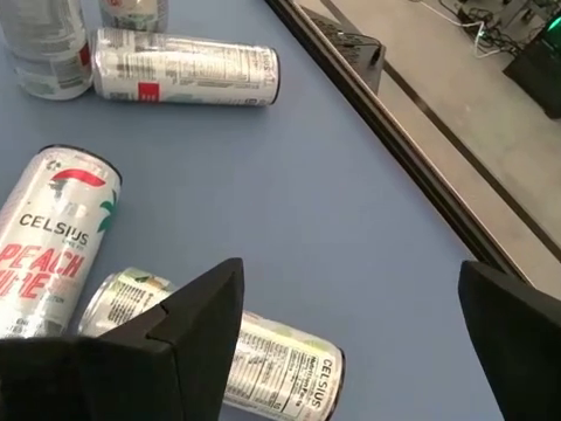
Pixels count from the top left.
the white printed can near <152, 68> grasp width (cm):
5.5
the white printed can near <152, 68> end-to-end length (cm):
15.6
